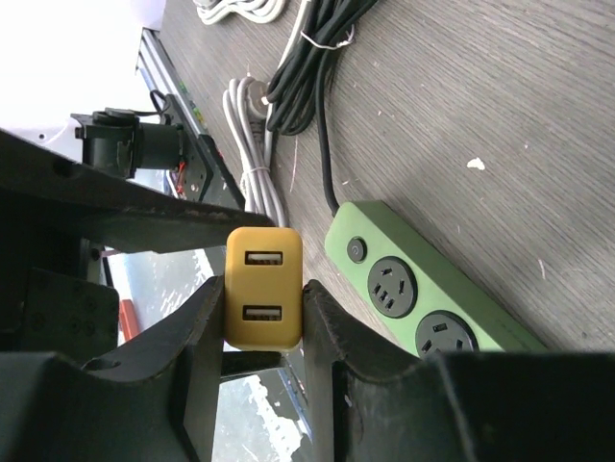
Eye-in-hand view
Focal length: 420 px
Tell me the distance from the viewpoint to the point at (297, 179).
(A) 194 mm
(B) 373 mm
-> (B)
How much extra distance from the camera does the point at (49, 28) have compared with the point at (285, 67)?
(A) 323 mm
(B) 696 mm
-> (A)
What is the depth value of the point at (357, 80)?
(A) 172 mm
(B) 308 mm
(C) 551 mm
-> (B)
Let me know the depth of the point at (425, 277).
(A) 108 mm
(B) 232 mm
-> (B)
